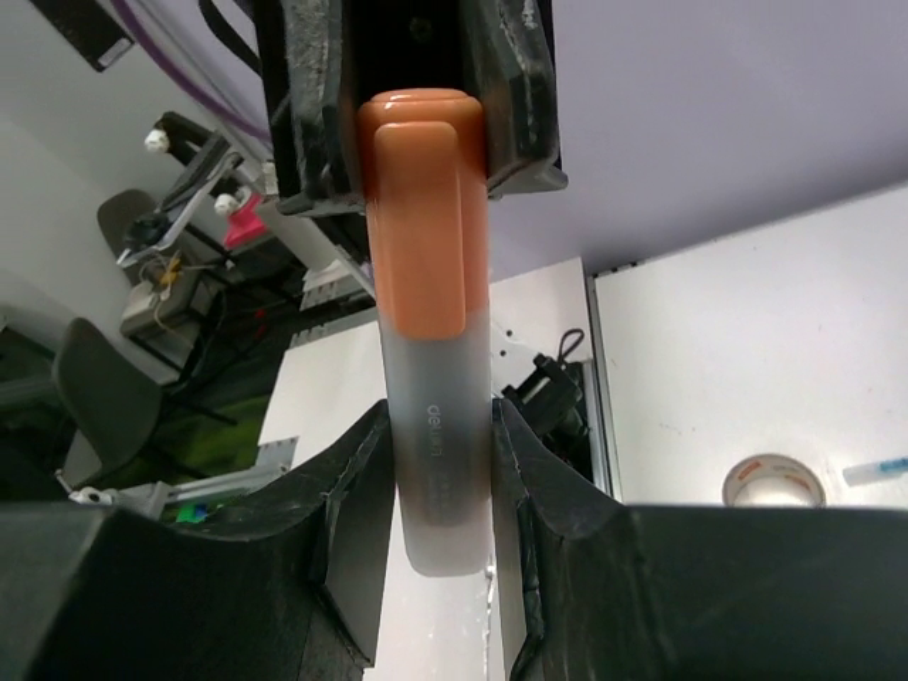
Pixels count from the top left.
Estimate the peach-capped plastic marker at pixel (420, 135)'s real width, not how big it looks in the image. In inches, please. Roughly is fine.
1

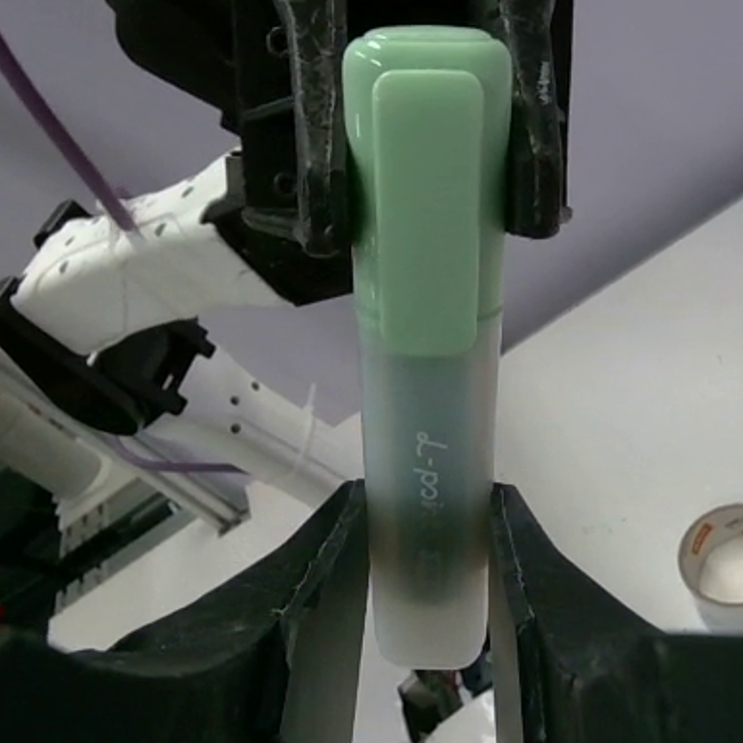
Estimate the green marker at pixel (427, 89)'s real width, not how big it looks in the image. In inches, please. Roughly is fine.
1

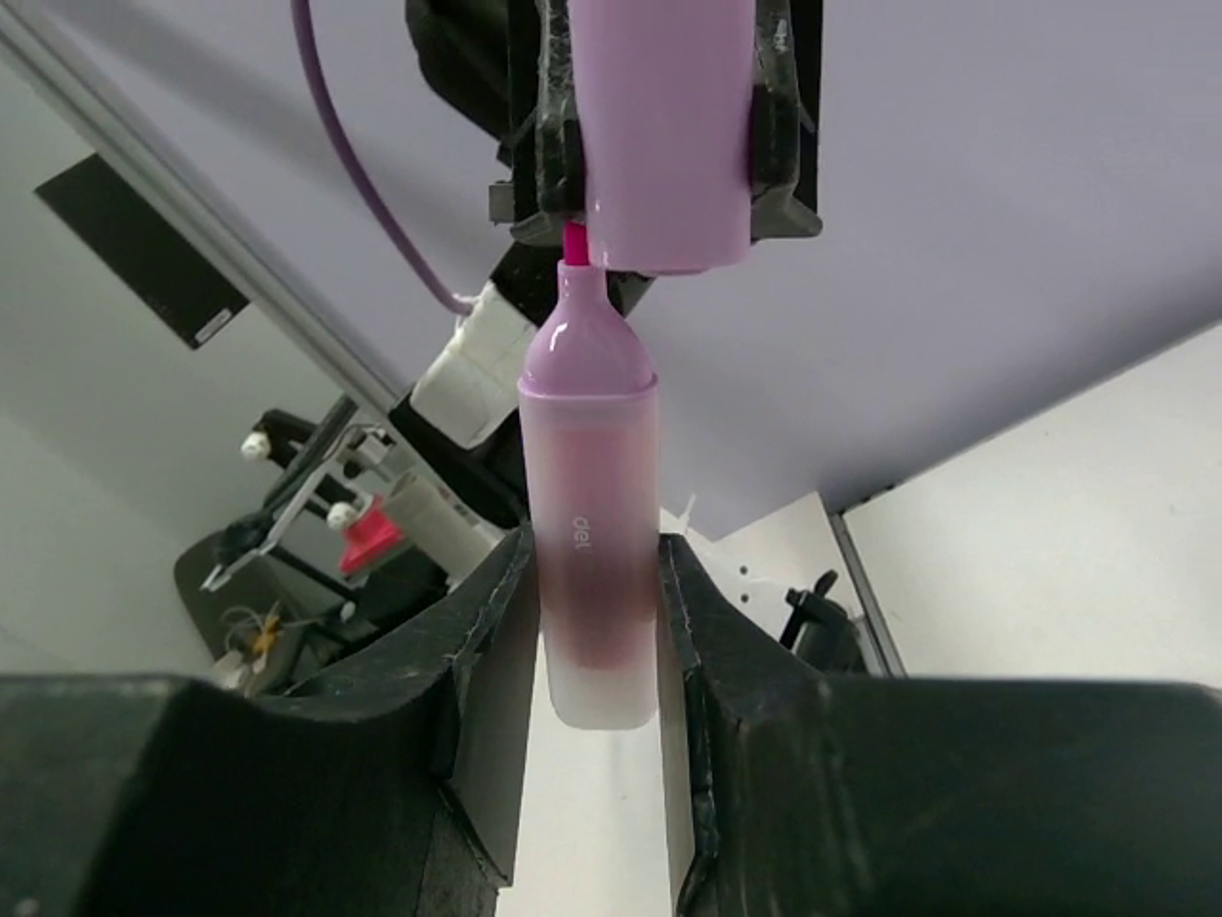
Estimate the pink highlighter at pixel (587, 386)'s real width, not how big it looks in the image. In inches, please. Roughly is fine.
1

